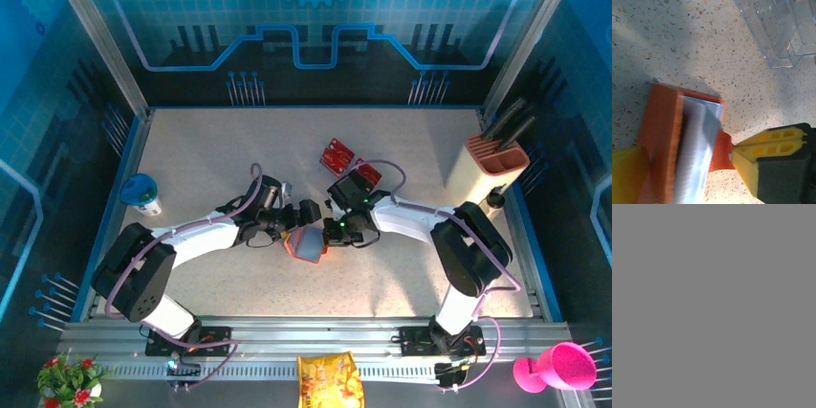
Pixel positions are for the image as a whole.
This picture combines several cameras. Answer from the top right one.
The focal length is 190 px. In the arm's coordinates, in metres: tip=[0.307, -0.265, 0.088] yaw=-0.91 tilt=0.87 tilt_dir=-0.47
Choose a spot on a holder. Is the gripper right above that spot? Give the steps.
Holder: at (661, 138)
Going straight down, the gripper lands at: (669, 123)
Offset right in the picture ≈ -0.025 m
Offset up in the picture ≈ 0.008 m (measured in the arm's xy plane; from this camera angle, the point appears below the landing spot)
Picture right, in the arm's axes = (cos(yaw), sin(yaw)) = (cos(-0.91), sin(-0.91)) = (0.614, -0.790)
Picture up, in the arm's axes = (-sin(yaw), cos(yaw)) = (0.790, 0.614)
Move = offset right × picture right + offset up × picture up = -0.025 × (0.614, -0.790) + 0.008 × (0.790, 0.614) = (-0.009, 0.025) m
Target = tip + move = (0.307, -0.265) + (-0.009, 0.025) = (0.298, -0.240) m
Distance to move = √((-0.009)² + 0.025²) = 0.027 m
Lined up (within 0.02 m)? 0.027 ≥ 0.02, so no
